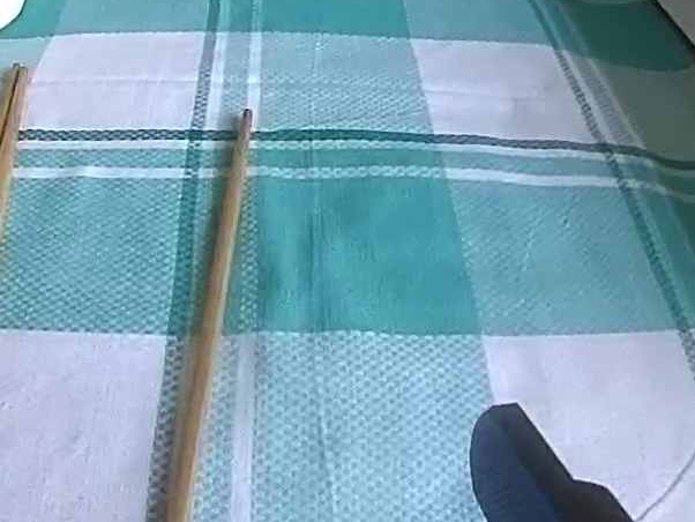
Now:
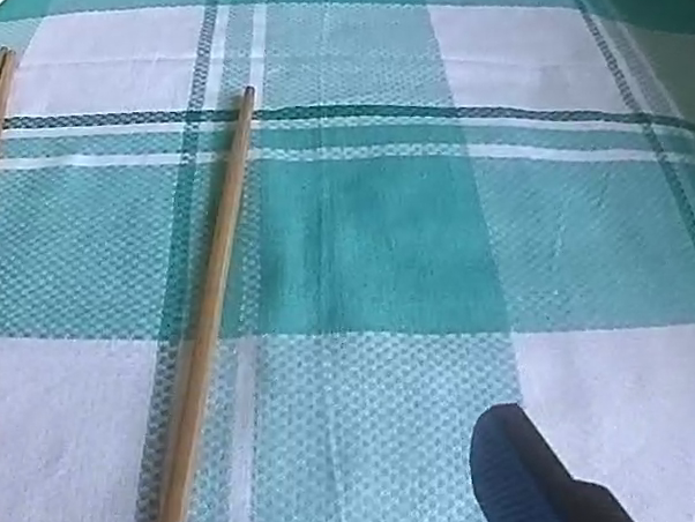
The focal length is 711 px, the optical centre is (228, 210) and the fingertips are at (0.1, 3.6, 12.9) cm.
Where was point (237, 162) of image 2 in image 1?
[236, 178]
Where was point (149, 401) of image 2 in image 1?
[159, 389]
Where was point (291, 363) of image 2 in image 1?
[286, 357]
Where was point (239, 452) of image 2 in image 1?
[241, 434]
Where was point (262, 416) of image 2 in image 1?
[261, 403]
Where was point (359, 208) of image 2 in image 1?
[347, 222]
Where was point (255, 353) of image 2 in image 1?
[254, 348]
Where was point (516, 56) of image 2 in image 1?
[492, 87]
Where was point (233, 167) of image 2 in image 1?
[233, 182]
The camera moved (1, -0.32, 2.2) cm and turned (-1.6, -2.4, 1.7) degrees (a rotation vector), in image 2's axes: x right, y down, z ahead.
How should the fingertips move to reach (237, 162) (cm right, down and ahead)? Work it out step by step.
In image 1: (236, 178)
Lens distortion: small
Corrected for the turn = (236, 178) rotated by (1.6, 2.4, -1.7) degrees = (265, 157)
Shift in x = 265 − 237 = 28 px
Pixels from centre = 265 − 228 = 37 px
Depth = (focal length × move right − pixels from centre × move ahead) / shift = (711 × 1 − 37 × 2.2) / 28 = (711 − 81.4) / 28 = 629.6 / 28 = 22.5 cm
Right of the camera = (x − centre x) × depth / focal length = (237 − 228) × 22.5 / 711 = 0.3 cm
Down from the camera = (y − centre y) × depth / focal length = (162 − 210) × 22.5 / 711 = -1.5 cm
Offset = (right, down, depth) − fingertips = (0.3, -1.5, 22.5) − (0.1, 3.6, 12.9) = (0.2, -5.1, 9.6) cm
Between the fingers? no
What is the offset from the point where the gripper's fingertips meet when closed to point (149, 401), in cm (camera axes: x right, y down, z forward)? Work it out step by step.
In image 1: (159, 389)
Lens distortion: small
Corrected for the turn = (159, 389) rotated by (1.6, 2.4, -1.7) degrees = (194, 369)
Shift in x = 194 − 149 = 45 px
Pixels from centre = 194 − 228 = -34 px
Depth = (focal length × move right − pixels from centre × move ahead) / shift = (711 × 1 − (-34) × 2.2) / 45 = (711 − (-74.8)) / 45 = 785.8 / 45 = 17.5 cm
Right of the camera = (x − centre x) × depth / focal length = (149 − 228) × 17.5 / 711 = -1.9 cm
Down from the camera = (y − centre y) × depth / focal length = (401 − 210) × 17.5 / 711 = 4.7 cm
Offset = (right, down, depth) − fingertips = (-1.9, 4.7, 17.5) − (0.1, 3.6, 12.9) = (-2.0, 1.1, 4.6) cm
Between the fingers? no
